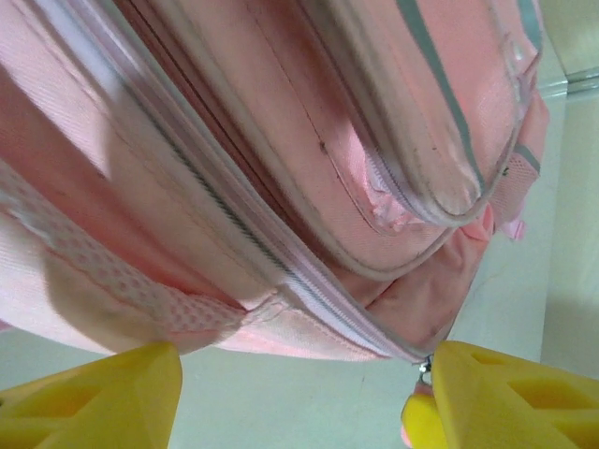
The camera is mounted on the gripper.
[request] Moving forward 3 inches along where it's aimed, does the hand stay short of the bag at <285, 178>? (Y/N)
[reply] N
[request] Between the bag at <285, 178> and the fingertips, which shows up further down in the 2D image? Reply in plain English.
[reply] In the 2D image, the fingertips appear further down.
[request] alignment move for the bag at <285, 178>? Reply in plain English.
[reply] To face the bag at <285, 178> head-on, the hand should translate 0.2 inches to the left and 1.4 inches up.
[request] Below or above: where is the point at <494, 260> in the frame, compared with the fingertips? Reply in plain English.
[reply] In the frame, the point at <494, 260> is above the fingertips.
